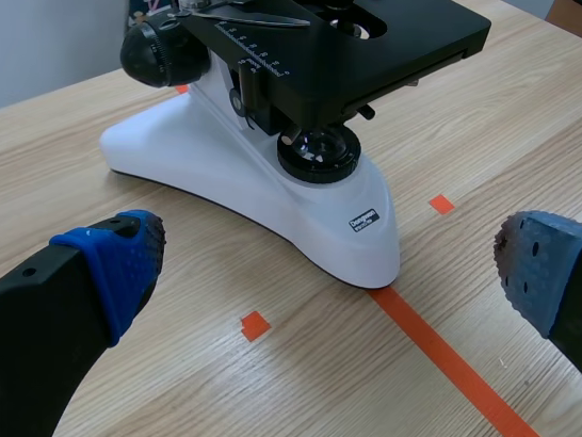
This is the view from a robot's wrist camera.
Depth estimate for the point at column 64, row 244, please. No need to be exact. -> About 0.09 m.
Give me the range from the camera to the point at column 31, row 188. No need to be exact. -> Looks like 0.41 m.
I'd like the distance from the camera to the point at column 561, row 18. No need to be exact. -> Its depth is about 0.86 m.
